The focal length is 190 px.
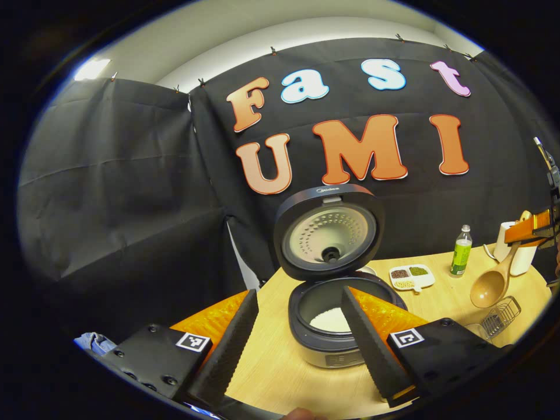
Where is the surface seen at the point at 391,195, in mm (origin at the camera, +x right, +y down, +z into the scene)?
(428, -68, 629)

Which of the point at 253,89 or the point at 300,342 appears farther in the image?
the point at 253,89

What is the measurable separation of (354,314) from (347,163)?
26.31 inches

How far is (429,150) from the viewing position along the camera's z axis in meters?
0.510

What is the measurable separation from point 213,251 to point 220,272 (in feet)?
0.487

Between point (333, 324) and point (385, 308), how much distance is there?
0.336 meters

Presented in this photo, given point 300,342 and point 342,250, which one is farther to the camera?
point 342,250

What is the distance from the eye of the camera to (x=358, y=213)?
0.322 m

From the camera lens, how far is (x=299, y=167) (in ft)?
2.541

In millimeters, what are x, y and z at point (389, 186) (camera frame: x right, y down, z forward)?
(418, -106, 623)

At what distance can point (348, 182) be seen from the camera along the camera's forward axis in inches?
27.18

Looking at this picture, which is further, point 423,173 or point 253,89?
point 253,89

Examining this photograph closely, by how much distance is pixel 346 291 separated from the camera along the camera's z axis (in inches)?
5.10

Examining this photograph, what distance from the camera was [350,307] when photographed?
4.35 inches

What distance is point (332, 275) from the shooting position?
0.418m

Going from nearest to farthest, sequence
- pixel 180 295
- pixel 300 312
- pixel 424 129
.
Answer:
pixel 300 312 → pixel 424 129 → pixel 180 295

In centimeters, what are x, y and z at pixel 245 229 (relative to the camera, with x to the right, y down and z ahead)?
(-20.5, 13.2, 109.6)

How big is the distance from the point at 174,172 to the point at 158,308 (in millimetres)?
711

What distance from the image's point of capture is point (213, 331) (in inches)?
3.05

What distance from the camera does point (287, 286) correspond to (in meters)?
0.658

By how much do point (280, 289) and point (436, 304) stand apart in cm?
54.4

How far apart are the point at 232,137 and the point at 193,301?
0.969 metres

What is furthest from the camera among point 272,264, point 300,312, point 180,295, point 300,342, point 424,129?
point 272,264
